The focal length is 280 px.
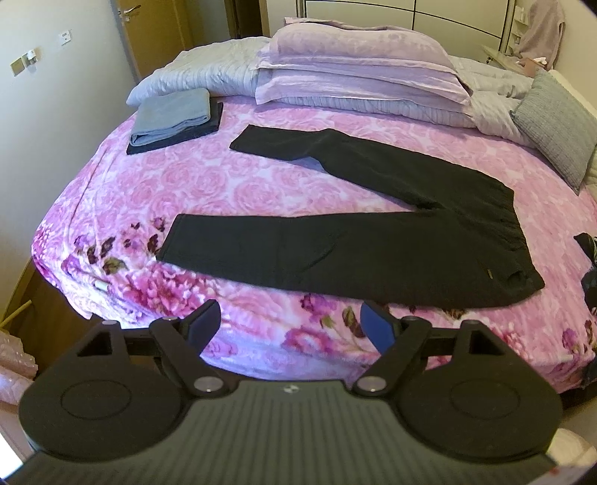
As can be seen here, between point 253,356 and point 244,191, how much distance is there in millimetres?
388

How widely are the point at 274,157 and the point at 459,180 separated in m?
0.513

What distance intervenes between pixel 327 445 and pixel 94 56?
2331 millimetres

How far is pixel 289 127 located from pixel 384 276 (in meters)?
0.585

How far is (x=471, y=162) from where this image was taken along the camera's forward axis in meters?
0.723

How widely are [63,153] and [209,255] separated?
166.6 cm

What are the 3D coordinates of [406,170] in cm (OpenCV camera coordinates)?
(30.8, -18.7, 68.3)

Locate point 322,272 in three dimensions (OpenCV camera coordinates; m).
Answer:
(0.062, 0.058, 0.522)

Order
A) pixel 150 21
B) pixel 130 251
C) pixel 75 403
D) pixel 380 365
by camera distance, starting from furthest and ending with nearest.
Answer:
pixel 150 21 > pixel 130 251 > pixel 380 365 > pixel 75 403

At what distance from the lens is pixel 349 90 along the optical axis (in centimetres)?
83.5

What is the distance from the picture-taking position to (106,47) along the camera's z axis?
139.4cm

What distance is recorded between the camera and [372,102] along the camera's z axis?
0.841 meters

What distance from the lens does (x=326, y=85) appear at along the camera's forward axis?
840 mm

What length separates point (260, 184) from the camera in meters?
0.696

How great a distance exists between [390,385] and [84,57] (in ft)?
7.497

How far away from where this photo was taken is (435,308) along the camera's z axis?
0.466 m

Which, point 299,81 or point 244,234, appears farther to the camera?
point 299,81

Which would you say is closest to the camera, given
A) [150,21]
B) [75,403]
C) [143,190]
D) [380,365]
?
[75,403]

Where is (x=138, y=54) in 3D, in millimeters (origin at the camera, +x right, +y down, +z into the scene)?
(-1155, -1436, 1597)

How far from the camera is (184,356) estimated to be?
0.073 meters

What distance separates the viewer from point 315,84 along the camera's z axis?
0.843 m

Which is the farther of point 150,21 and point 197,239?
point 150,21
